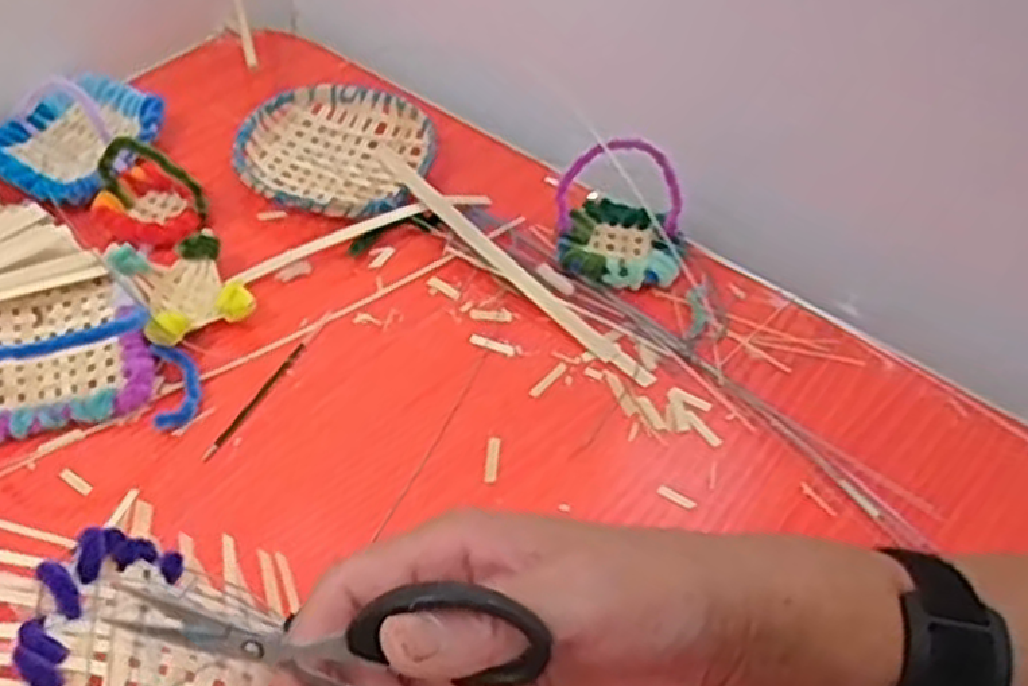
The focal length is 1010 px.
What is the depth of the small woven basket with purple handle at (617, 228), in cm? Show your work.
Endpoints: (621, 138), (621, 292)
Real span ≈ 7.9 cm
Span in the image = 292 − 138 = 154 px
Depth = focal length × real span ÷ span in the image = 1010 × 7.9 ÷ 154 = 51.8 cm
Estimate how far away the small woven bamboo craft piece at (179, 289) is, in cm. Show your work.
Endpoints: (122, 244), (178, 342)
Real span ≈ 5.6 cm
Span in the image = √((178 − 122)² + (342 − 244)²) = 113 px
Depth = focal length × real span ÷ span in the image = 1010 × 5.6 ÷ 113 = 50.1 cm
